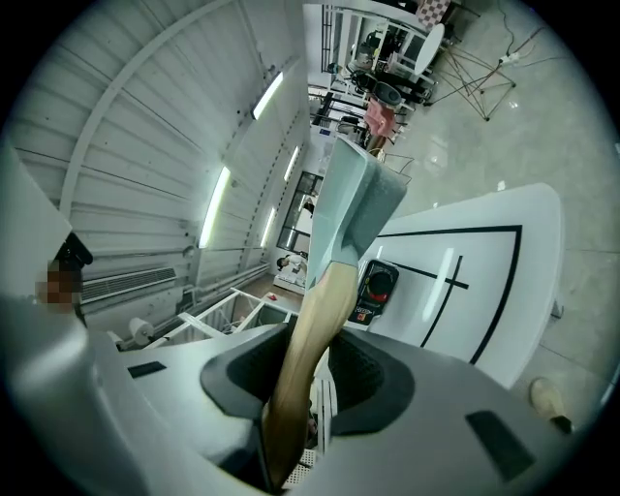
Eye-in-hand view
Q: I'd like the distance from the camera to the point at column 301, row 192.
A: Looks like 4.38 m.
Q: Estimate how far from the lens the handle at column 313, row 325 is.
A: Looks like 0.09 m.
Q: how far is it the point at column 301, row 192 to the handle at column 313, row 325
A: Around 4.71 m, point to point.
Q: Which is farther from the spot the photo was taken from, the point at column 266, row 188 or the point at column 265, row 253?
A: The point at column 265, row 253 sits farther back.
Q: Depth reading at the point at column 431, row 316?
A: Depth: 0.16 m.
